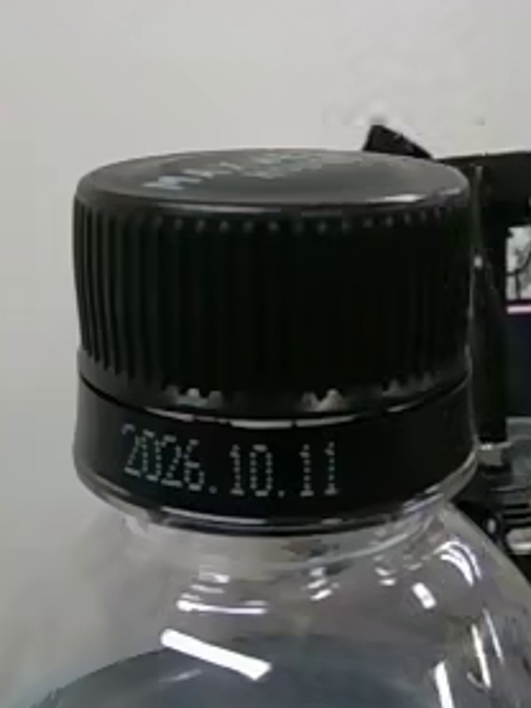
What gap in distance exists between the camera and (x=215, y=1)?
6.180ft

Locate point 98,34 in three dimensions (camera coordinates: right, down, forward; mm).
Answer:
(-276, -523, 1716)

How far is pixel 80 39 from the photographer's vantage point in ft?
5.557

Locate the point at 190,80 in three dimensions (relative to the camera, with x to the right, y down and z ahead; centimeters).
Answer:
(-13.5, -48.7, 186.6)

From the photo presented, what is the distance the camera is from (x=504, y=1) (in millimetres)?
2509

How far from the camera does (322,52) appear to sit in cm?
209.2

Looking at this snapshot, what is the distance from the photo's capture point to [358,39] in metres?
2.163

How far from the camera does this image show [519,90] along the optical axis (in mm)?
2604

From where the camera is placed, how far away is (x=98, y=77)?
172.9cm

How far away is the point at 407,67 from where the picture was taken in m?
2.289

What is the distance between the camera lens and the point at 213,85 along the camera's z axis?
6.240 ft

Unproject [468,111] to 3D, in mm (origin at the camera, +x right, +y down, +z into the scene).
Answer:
(486, -574, 2467)
